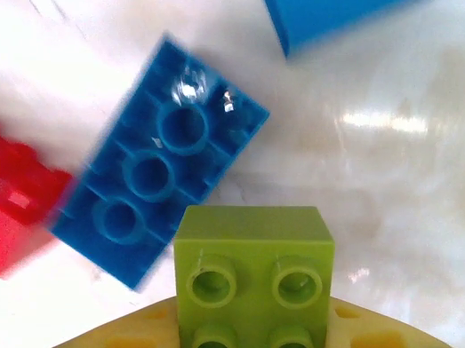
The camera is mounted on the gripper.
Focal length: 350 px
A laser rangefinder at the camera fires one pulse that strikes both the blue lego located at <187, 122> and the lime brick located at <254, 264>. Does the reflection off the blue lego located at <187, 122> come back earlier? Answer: no
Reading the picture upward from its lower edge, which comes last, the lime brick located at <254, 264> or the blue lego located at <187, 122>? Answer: the blue lego
